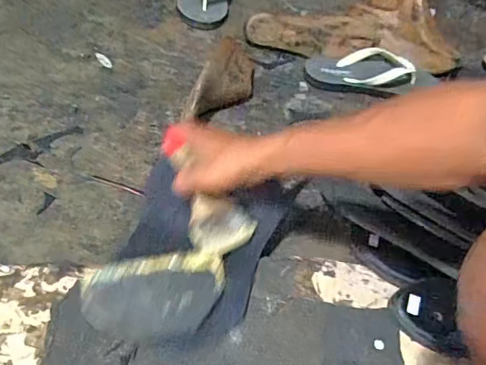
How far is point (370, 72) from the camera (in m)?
0.883
